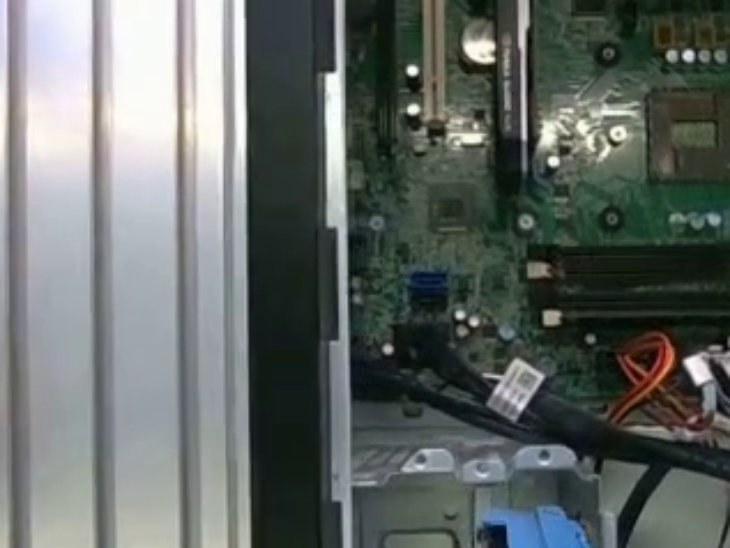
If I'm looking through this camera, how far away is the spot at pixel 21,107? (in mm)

461mm

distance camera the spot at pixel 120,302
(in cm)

44.6cm

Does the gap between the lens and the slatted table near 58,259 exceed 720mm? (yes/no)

no

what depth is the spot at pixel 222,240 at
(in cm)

44.4cm

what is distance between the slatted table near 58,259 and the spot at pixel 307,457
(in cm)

24.2cm

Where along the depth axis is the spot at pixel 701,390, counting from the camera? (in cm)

33.5cm

